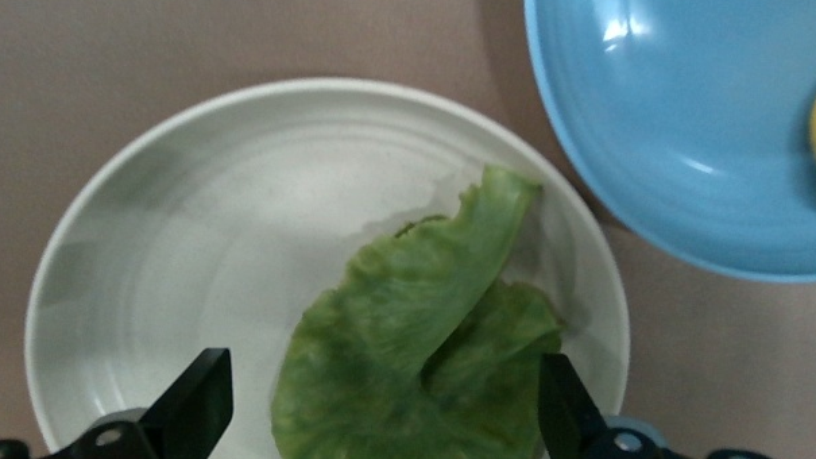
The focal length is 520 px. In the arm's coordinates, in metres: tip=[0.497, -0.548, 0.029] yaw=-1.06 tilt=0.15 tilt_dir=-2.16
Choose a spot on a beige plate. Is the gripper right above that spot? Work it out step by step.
Beige plate: pixel (185, 215)
Going straight down, the gripper lands at: (386, 362)
Offset right in the picture: about -0.064 m
Offset up in the picture: about 0.049 m
Picture right, in the arm's axes = (cos(yaw), sin(yaw)) = (cos(-1.06), sin(-1.06)) = (0.489, -0.872)
Picture up, in the arm's axes = (-sin(yaw), cos(yaw)) = (0.872, 0.489)
Move = offset right * picture right + offset up * picture up = -0.064 * (0.489, -0.872) + 0.049 * (0.872, 0.489) = (0.011, 0.080) m
Target = tip + move = (0.497, -0.548) + (0.011, 0.080) = (0.508, -0.468) m
Length of the move = sqrt(0.011^2 + 0.080^2) = 0.081 m
Lined up (within 0.02 m)? 0.081 >= 0.02, so no
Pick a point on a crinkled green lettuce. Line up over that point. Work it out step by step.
Crinkled green lettuce: pixel (416, 390)
Going straight down, the gripper lands at: (386, 362)
Offset right in the picture: about 0.010 m
Offset up in the picture: about -0.016 m
Picture right, in the arm's axes = (cos(yaw), sin(yaw)) = (cos(-1.06), sin(-1.06)) = (0.489, -0.872)
Picture up, in the arm's axes = (-sin(yaw), cos(yaw)) = (0.872, 0.489)
Move = offset right * picture right + offset up * picture up = 0.010 * (0.489, -0.872) + (-0.016) * (0.872, 0.489) = (-0.009, -0.017) m
Target = tip + move = (0.497, -0.548) + (-0.009, -0.017) = (0.488, -0.565) m
Length of the move = sqrt((-0.009)^2 + (-0.017)^2) = 0.019 m
Lined up already (within 0.02 m)? 0.019 < 0.02, so yes
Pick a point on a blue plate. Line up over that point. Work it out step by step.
Blue plate: pixel (684, 51)
Going straight down, the gripper lands at: (386, 362)
Offset right in the picture: about 0.103 m
Offset up in the picture: about 0.098 m
Picture right, in the arm's axes = (cos(yaw), sin(yaw)) = (cos(-1.06), sin(-1.06)) = (0.489, -0.872)
Picture up, in the arm's axes = (-sin(yaw), cos(yaw)) = (0.872, 0.489)
Move = offset right * picture right + offset up * picture up = 0.103 * (0.489, -0.872) + 0.098 * (0.872, 0.489) = (0.136, -0.042) m
Target = tip + move = (0.497, -0.548) + (0.136, -0.042) = (0.633, -0.590) m
Length of the move = sqrt(0.136^2 + (-0.042)^2) = 0.142 m
Lined up already (within 0.02 m)? 0.142 >= 0.02, so no
